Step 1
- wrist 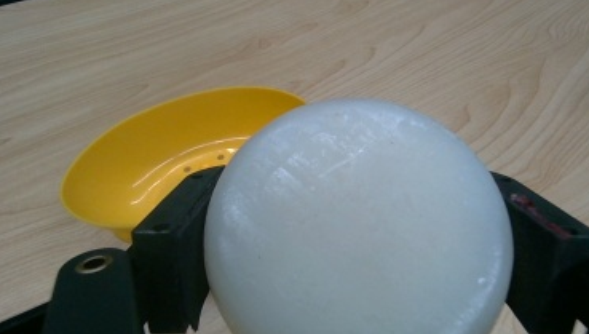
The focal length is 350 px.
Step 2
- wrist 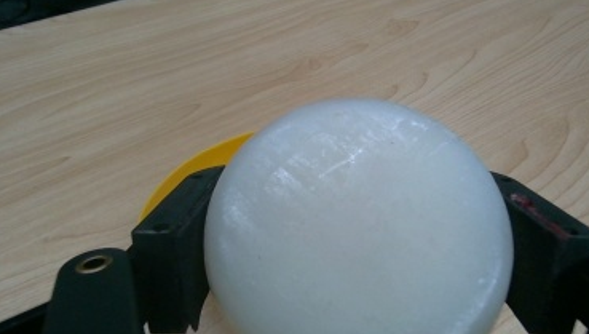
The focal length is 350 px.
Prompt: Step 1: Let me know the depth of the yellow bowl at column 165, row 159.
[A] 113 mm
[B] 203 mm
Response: B

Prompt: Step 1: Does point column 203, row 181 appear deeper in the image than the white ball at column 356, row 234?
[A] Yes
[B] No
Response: A

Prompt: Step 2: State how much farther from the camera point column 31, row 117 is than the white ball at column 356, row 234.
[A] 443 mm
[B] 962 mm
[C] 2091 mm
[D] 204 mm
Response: D

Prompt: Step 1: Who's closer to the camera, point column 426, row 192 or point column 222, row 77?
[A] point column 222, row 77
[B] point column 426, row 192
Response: B

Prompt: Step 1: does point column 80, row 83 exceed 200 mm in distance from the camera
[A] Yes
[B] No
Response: A

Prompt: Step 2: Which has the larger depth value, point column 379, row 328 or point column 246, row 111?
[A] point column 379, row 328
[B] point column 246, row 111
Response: B

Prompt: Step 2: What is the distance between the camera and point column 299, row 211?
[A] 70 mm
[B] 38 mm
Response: A

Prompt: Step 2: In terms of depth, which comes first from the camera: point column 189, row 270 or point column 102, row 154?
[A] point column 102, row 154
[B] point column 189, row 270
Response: B

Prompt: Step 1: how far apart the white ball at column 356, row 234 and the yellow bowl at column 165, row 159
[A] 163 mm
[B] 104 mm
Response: A

